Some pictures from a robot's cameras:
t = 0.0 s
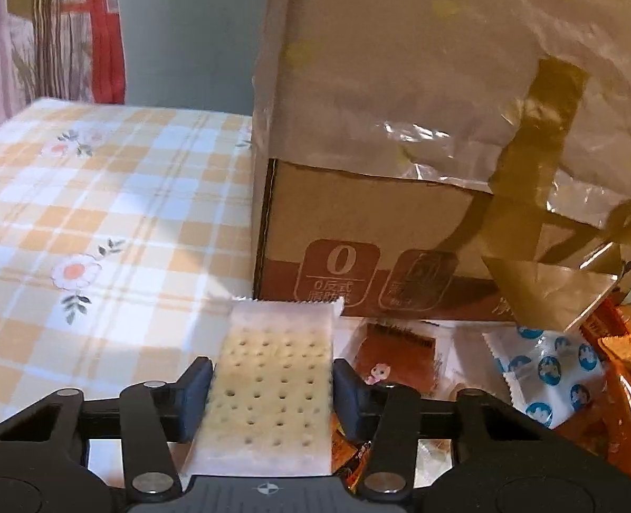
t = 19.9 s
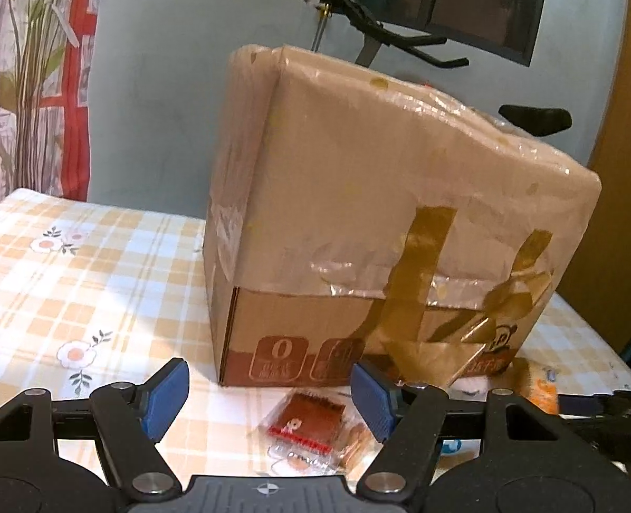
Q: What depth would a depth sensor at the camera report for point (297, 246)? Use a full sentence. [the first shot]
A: The distance between the lens and point (297, 246) is 17.5 centimetres.
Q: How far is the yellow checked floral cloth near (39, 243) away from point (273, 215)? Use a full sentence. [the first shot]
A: The 3D distance between the yellow checked floral cloth near (39, 243) and point (273, 215) comes to 16.2 centimetres.
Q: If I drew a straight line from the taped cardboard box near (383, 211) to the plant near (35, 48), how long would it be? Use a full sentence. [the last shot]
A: The taped cardboard box near (383, 211) and the plant near (35, 48) sit about 55.8 centimetres from each other.
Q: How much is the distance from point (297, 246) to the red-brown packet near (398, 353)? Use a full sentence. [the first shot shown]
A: Going straight from point (297, 246) to the red-brown packet near (398, 353) covers 7.6 centimetres.
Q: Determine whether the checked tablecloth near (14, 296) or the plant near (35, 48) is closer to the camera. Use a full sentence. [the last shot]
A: In the comparison between the checked tablecloth near (14, 296) and the plant near (35, 48), the closer to the camera is the checked tablecloth.
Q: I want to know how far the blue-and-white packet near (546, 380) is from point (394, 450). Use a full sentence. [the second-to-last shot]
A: The Euclidean distance from the blue-and-white packet near (546, 380) to point (394, 450) measures 14.9 centimetres.
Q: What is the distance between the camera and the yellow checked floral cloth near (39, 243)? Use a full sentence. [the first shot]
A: Along the camera's viewing axis, the yellow checked floral cloth near (39, 243) is 20.6 centimetres out.
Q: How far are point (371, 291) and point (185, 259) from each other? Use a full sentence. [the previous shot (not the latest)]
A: The vector from point (371, 291) to point (185, 259) has a length of 10.8 centimetres.
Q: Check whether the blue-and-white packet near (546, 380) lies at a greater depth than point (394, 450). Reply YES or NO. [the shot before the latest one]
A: YES
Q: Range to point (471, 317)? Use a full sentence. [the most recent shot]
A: The camera's distance to point (471, 317) comes out to 27.6 centimetres.
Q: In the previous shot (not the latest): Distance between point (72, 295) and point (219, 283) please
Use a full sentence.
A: Measured in 3D, the distance from point (72, 295) to point (219, 283) is 8.3 centimetres.
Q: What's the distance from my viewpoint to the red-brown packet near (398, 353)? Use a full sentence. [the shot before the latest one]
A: The z-distance from the camera to the red-brown packet near (398, 353) is 19.4 centimetres.
